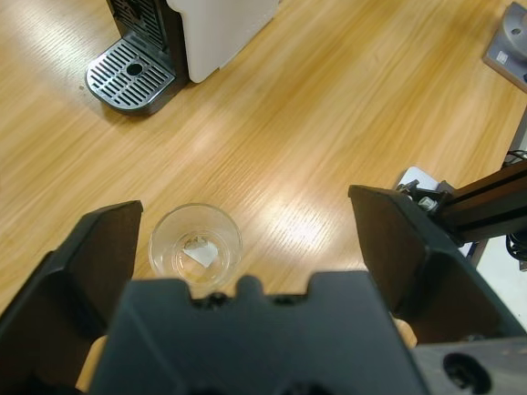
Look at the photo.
- Report the depth value at the perforated metal drip tray at (124,78). Answer in mm. Reply in plain English.
- The perforated metal drip tray at (124,78) sits about 305 millimeters away.
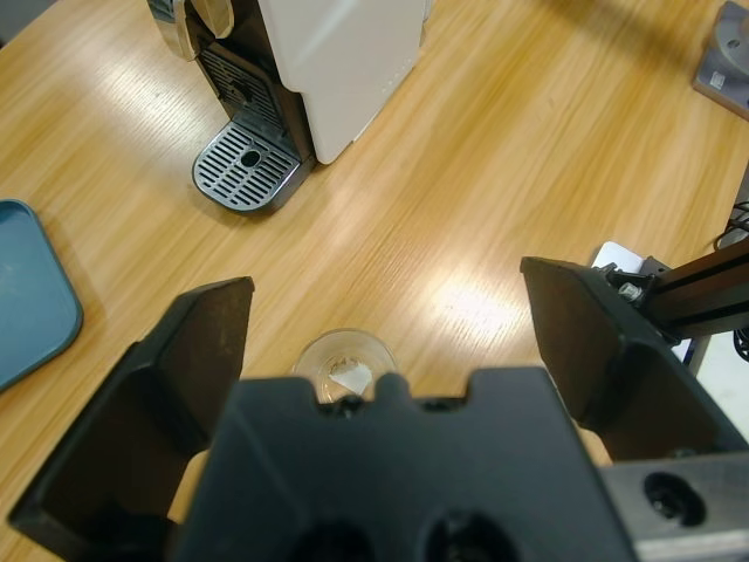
- Report the depth value at the perforated metal drip tray at (240,170). Answer in mm. Reply in plain English.
- The perforated metal drip tray at (240,170) sits about 324 millimeters away.
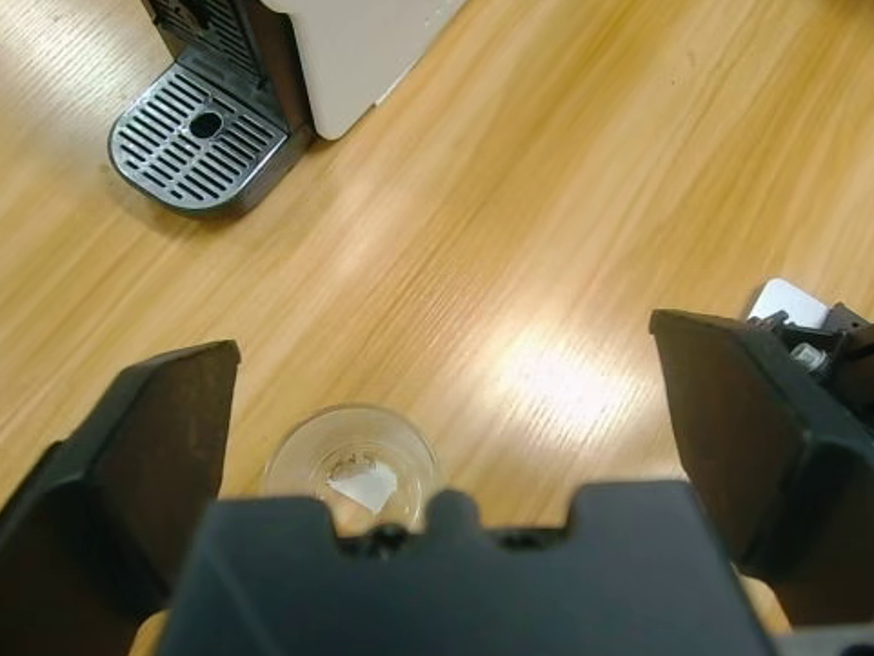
- Report the depth value at the perforated metal drip tray at (189,142). Answer in mm. Reply in plain English.
- The perforated metal drip tray at (189,142) sits about 306 millimeters away.
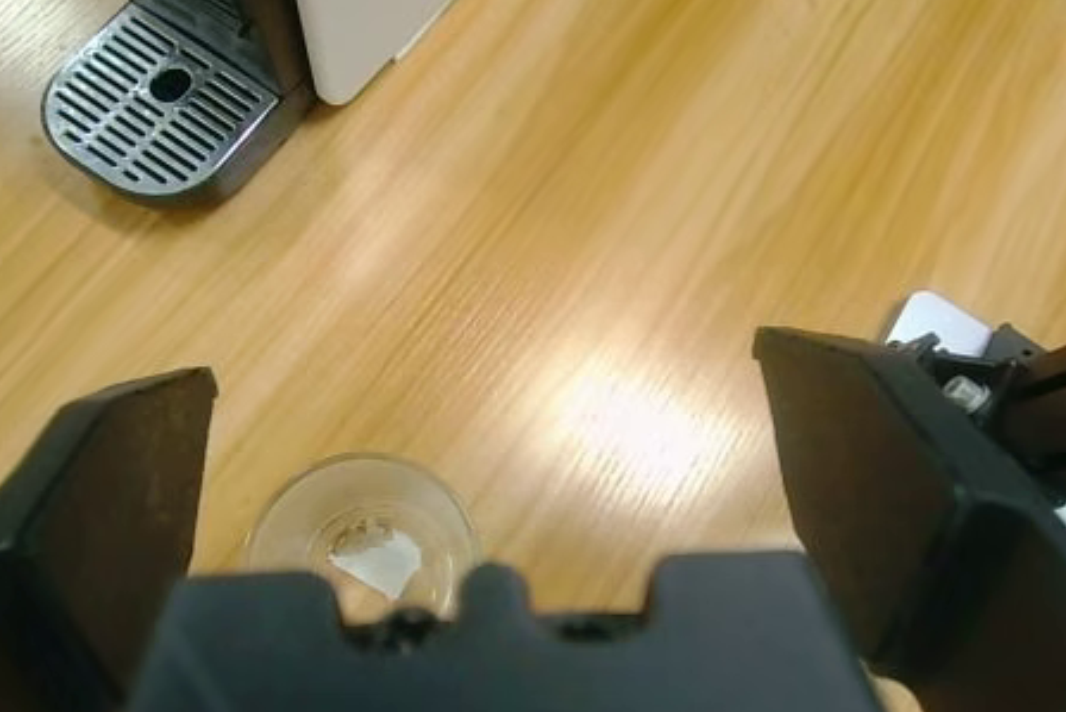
- Report the depth value at the perforated metal drip tray at (151,113). Answer in mm. Reply in plain English.
- The perforated metal drip tray at (151,113) sits about 302 millimeters away.
